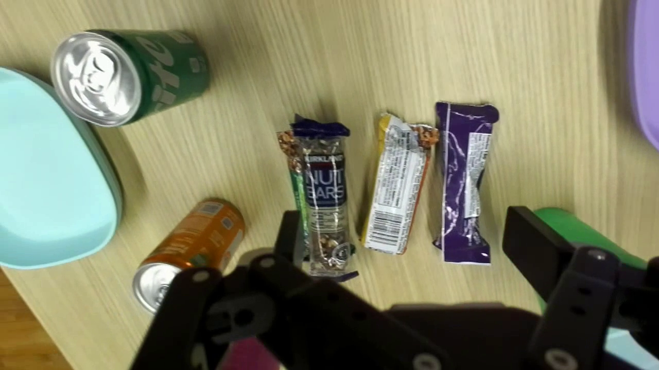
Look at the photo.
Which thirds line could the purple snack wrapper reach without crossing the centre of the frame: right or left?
Right.
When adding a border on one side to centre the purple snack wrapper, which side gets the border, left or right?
Right.
